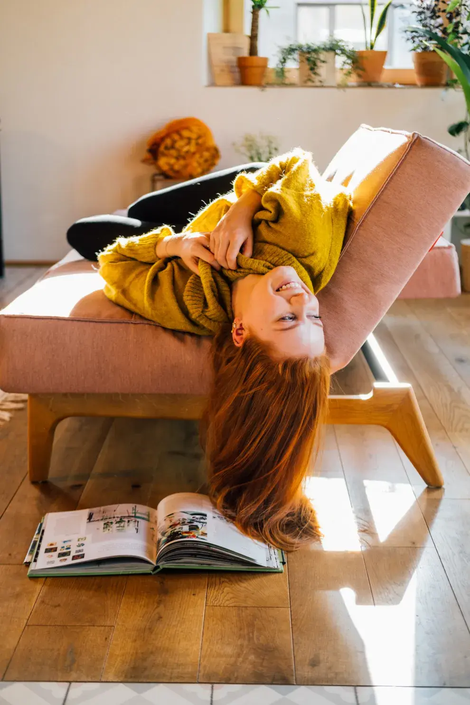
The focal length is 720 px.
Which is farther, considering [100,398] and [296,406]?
[100,398]

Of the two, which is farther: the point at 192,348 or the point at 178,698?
the point at 192,348

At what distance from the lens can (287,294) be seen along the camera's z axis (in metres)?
1.54

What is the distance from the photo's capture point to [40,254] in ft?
14.4

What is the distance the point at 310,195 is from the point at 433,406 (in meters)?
1.04

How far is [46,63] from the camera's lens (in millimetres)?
4047

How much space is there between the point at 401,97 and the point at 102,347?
3033 millimetres

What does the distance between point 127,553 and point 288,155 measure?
1.03m

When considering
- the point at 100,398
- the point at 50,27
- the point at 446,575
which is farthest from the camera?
the point at 50,27

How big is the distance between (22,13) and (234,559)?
11.7 ft

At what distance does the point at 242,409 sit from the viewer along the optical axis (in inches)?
61.2

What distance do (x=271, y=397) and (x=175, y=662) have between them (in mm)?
552

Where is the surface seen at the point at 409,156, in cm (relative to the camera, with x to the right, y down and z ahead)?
(41, -46, 169)

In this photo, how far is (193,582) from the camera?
1504mm

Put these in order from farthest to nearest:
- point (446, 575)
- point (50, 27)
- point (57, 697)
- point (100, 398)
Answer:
point (50, 27) > point (100, 398) > point (446, 575) > point (57, 697)

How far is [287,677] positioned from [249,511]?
42 centimetres

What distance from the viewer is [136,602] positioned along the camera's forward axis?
1435mm

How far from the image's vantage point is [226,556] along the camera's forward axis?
1522mm

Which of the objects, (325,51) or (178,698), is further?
(325,51)

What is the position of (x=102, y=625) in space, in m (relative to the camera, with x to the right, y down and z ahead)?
(-0.25, 0.52, 1.36)

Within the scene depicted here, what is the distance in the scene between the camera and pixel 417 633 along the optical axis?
1341 millimetres

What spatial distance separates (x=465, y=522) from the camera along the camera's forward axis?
5.64 feet

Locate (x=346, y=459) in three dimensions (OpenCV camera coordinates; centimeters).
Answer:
(32, 31, 206)
